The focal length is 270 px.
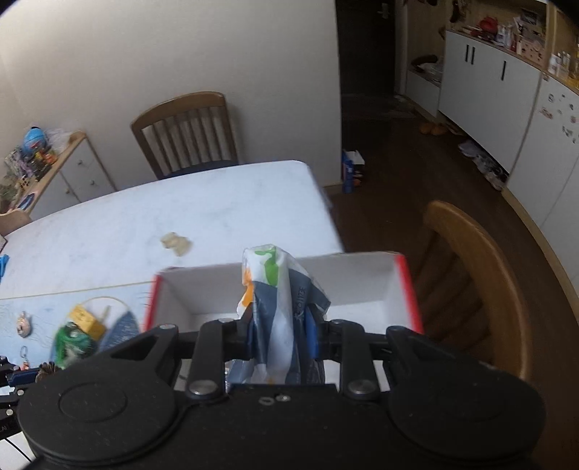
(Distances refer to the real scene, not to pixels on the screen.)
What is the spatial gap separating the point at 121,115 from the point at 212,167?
0.55 m

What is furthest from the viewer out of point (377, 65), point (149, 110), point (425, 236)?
point (377, 65)

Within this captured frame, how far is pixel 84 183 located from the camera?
1.02 m

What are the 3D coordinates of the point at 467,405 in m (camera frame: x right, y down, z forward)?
(0.042, 0.037, 0.043)

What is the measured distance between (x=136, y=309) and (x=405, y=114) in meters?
2.69

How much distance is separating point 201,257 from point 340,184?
126.9 centimetres

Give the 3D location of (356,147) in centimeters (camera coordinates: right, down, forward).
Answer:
(54.7, -75.9, 190.5)

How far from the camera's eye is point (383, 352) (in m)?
0.09

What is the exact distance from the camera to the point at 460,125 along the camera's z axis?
5.540 feet

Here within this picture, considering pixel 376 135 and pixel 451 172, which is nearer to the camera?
pixel 451 172

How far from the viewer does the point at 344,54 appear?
6.958ft

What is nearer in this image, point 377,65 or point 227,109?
point 227,109

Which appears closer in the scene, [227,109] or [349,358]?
[349,358]

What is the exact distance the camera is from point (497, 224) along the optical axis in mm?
1312

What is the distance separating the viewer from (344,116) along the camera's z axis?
2.21 meters

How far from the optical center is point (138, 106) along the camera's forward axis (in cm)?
99.5

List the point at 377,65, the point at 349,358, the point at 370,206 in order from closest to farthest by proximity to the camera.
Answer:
the point at 349,358
the point at 370,206
the point at 377,65

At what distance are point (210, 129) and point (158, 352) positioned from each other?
1.24 m

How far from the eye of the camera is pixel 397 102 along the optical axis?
2315mm

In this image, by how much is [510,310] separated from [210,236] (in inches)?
20.11

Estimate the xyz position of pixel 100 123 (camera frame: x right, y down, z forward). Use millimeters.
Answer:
(-912, -612, 1000)

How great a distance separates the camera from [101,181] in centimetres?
116.9

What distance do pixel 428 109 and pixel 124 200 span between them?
102.55 inches
